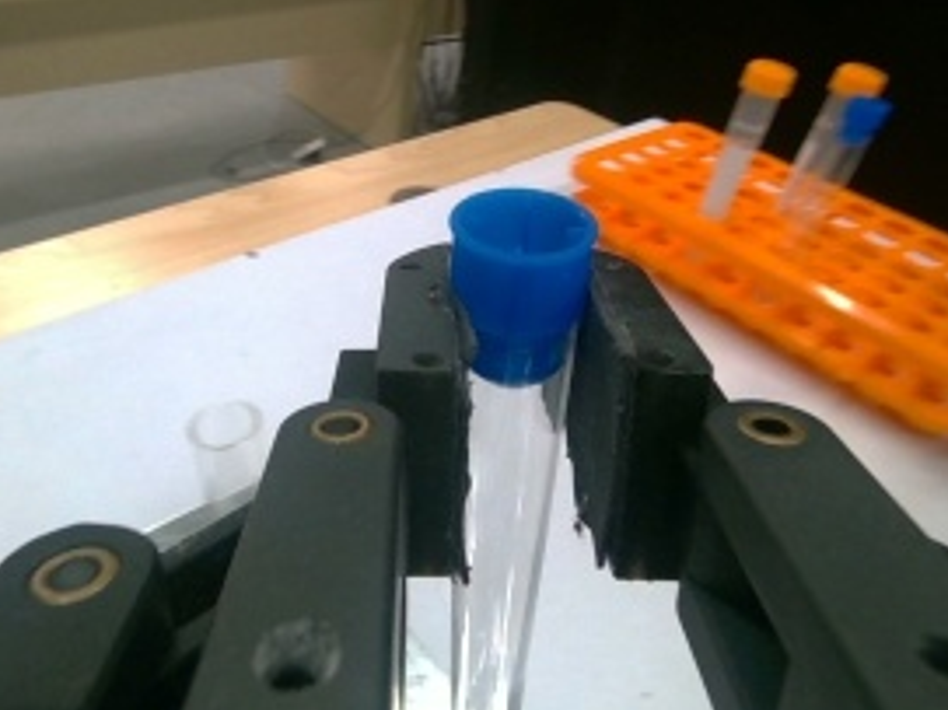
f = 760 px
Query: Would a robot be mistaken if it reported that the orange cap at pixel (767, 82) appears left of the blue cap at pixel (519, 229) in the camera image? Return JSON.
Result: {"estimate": "yes"}
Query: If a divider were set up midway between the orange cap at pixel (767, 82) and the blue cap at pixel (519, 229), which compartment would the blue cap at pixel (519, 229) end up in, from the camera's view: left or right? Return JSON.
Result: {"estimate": "left"}
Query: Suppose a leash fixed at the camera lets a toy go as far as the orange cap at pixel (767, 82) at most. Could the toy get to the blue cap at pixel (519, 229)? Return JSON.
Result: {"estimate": "yes"}
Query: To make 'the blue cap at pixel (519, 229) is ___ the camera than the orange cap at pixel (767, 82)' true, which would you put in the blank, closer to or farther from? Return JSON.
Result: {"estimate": "closer to"}
